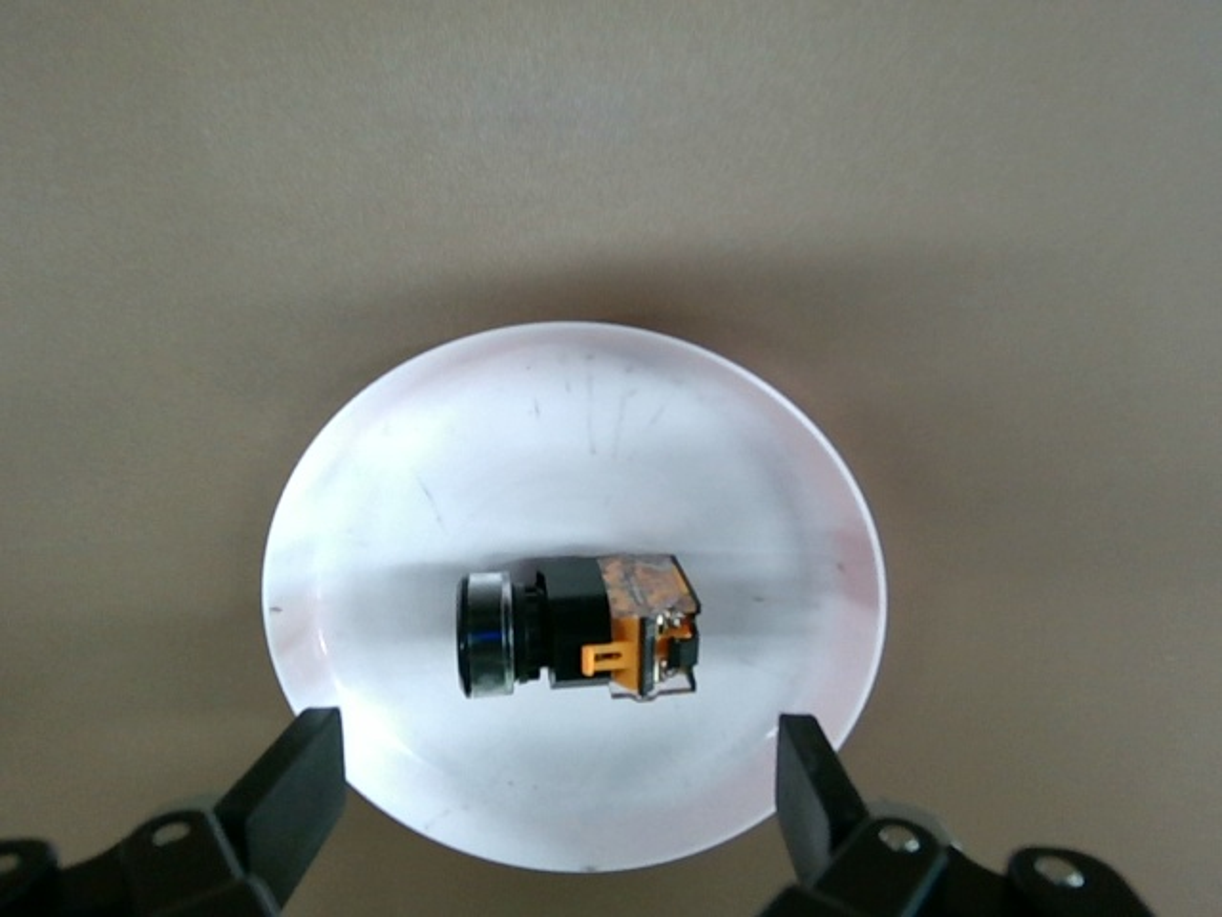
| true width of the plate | 18 centimeters |
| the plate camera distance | 22 centimeters |
